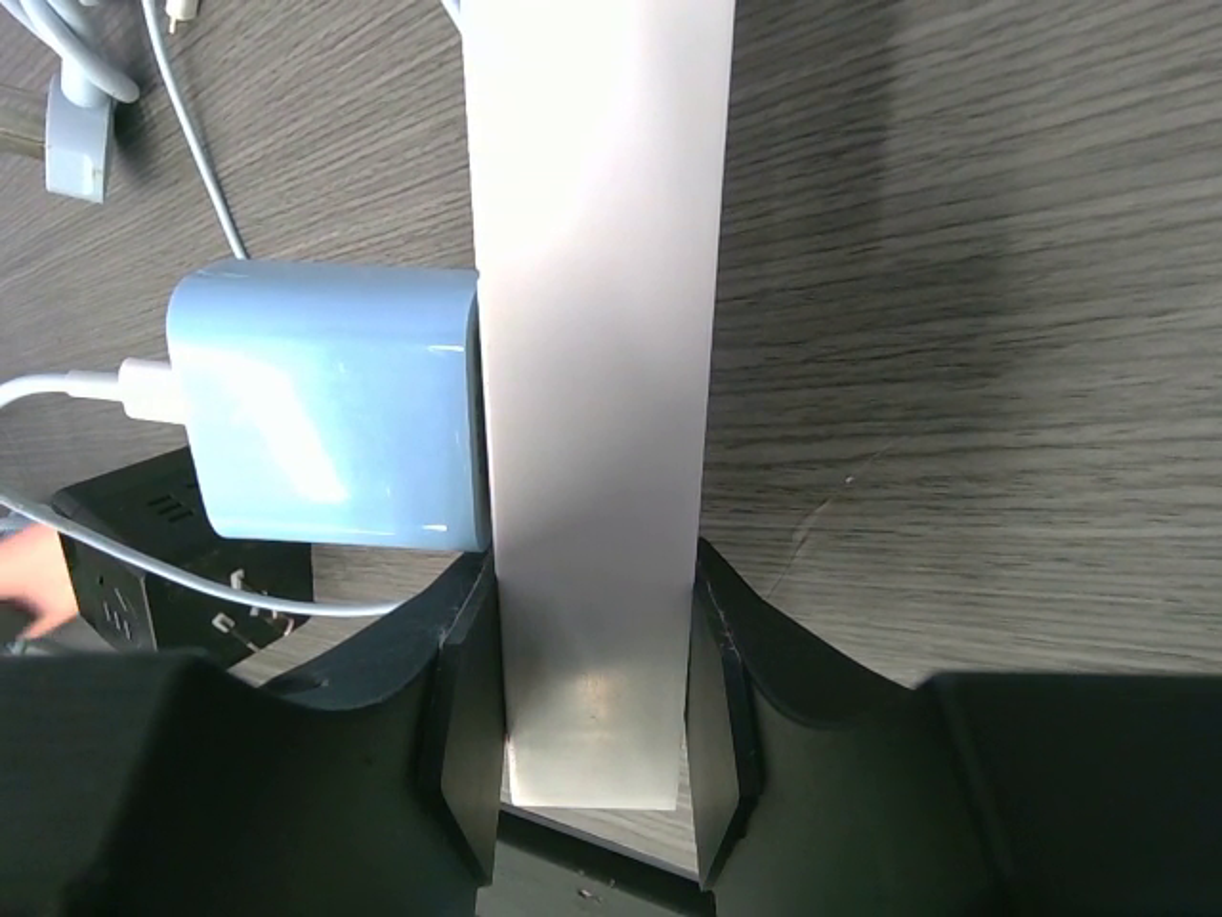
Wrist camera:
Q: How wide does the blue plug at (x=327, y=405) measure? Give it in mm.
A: 42 millimetres
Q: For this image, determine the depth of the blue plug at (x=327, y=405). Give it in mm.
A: 103 millimetres
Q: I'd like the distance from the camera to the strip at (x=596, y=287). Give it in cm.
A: 9.4 centimetres
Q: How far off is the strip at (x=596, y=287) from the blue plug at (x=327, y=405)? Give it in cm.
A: 4.1 centimetres
